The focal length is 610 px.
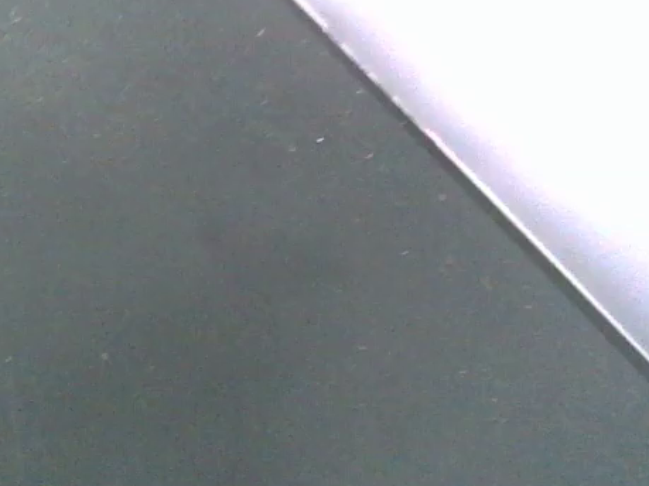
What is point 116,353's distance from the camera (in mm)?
223

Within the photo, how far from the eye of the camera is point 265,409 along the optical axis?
22.5cm

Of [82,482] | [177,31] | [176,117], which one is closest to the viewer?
[82,482]

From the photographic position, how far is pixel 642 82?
280 mm

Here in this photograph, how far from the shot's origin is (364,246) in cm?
27.6

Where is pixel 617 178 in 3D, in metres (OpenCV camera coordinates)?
(0.140, -0.031, 0.311)

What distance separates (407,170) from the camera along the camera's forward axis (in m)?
0.31

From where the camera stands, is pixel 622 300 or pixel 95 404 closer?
pixel 95 404

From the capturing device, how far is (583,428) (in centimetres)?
25.0

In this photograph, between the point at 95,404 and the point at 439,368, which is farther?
the point at 439,368

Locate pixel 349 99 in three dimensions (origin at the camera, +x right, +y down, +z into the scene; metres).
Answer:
(0.013, -0.077, 0.329)

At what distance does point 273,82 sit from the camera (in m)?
0.32

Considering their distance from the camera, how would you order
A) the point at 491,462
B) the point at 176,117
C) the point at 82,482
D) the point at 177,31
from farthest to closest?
the point at 177,31
the point at 176,117
the point at 491,462
the point at 82,482

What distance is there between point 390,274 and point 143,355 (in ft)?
0.36

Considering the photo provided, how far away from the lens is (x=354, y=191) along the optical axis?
293 millimetres

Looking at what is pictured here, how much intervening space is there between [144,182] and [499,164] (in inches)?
8.02

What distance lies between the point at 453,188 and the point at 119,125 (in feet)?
0.54

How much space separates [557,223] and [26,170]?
275mm

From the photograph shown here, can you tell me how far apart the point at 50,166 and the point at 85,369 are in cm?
10.0

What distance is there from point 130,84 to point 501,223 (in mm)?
197

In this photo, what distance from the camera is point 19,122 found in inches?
10.74

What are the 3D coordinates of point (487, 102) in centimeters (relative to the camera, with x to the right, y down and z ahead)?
(8.9, -7.9, 34.9)

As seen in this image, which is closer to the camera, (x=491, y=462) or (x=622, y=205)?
(x=491, y=462)
